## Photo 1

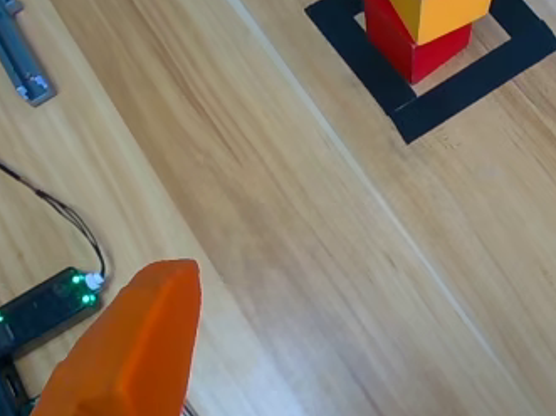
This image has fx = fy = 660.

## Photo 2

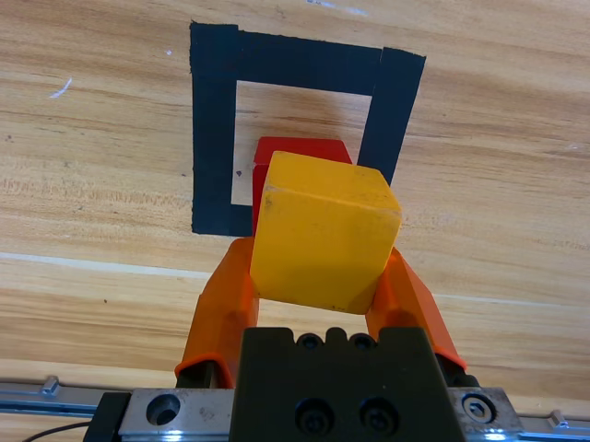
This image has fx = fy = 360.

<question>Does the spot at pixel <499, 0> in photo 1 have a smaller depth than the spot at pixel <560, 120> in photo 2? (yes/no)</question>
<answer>no</answer>
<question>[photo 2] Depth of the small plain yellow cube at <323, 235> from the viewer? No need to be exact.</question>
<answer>0.11 meters</answer>
